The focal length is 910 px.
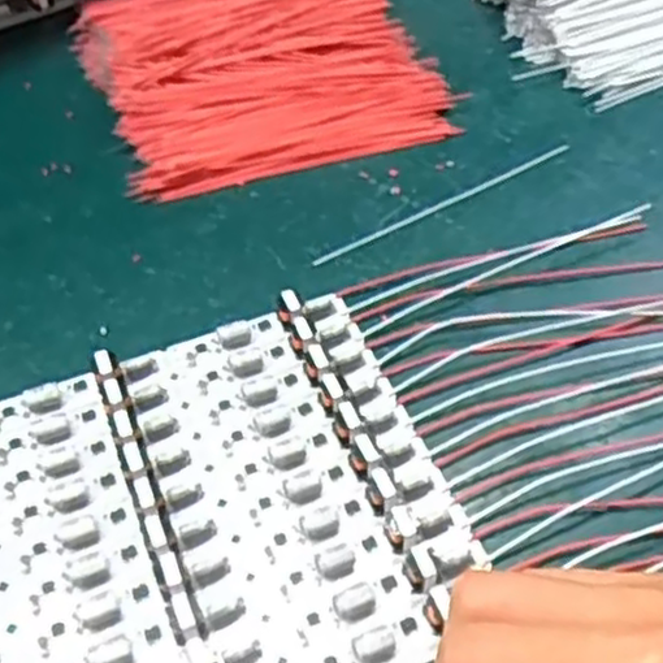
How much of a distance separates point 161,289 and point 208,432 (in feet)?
0.249

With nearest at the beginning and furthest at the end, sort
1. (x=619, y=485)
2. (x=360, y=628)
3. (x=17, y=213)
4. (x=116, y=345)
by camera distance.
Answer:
(x=360, y=628) < (x=619, y=485) < (x=116, y=345) < (x=17, y=213)

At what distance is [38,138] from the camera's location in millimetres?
445

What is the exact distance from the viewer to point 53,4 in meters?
0.505

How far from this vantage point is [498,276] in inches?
15.01

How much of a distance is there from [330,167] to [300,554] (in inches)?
7.69

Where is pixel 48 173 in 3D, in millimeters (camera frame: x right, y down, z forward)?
(-133, -74, 429)

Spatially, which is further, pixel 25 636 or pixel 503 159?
pixel 503 159

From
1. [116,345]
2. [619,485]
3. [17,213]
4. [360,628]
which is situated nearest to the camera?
[360,628]

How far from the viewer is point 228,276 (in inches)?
15.33

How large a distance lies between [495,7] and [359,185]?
0.548ft

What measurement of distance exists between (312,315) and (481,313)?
6.9 cm

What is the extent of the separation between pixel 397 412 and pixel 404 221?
0.104 meters

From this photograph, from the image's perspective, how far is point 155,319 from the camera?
37.4 centimetres

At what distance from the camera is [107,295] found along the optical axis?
1.254ft

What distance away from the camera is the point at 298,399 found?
1.134 feet

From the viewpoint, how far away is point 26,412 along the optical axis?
342 millimetres

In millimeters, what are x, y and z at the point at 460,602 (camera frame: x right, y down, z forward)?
(34, 71, 238)

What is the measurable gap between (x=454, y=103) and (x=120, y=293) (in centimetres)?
19.1

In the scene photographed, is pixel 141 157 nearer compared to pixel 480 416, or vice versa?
pixel 480 416

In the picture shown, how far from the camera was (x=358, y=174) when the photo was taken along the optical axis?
1.393 feet

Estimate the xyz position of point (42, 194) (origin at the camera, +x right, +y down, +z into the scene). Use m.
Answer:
(-0.133, -0.063, 0.420)

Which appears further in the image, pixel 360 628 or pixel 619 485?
pixel 619 485
